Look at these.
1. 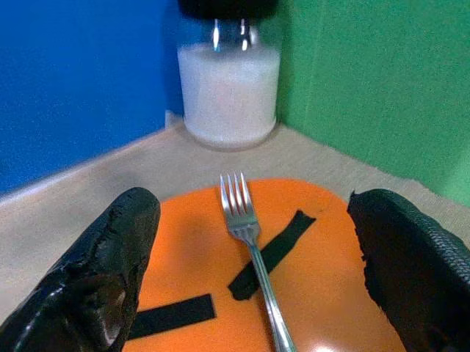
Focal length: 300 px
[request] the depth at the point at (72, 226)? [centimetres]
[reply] Approx. 26 cm
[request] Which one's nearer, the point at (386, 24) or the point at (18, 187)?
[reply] The point at (386, 24)
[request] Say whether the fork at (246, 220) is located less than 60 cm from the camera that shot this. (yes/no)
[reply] Yes
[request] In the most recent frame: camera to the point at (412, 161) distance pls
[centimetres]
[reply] Approx. 28 cm
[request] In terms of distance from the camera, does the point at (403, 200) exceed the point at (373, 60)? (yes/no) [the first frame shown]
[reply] No
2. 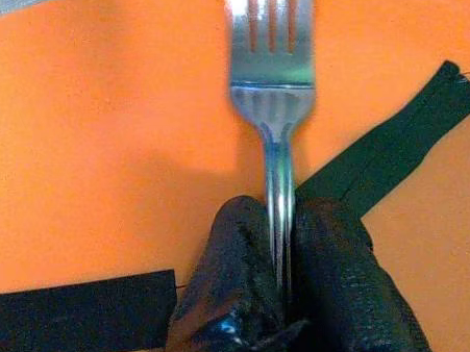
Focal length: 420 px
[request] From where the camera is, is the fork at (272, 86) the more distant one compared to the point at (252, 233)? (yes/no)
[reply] Yes
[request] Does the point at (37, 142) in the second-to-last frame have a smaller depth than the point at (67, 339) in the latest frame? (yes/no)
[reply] No
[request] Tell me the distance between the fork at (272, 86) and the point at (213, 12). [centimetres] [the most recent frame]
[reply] Approx. 3 cm
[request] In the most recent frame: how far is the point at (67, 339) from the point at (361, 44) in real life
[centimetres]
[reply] Approx. 11 cm
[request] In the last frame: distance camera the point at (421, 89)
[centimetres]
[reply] Approx. 12 cm
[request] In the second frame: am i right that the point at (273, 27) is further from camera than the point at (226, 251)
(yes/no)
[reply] Yes
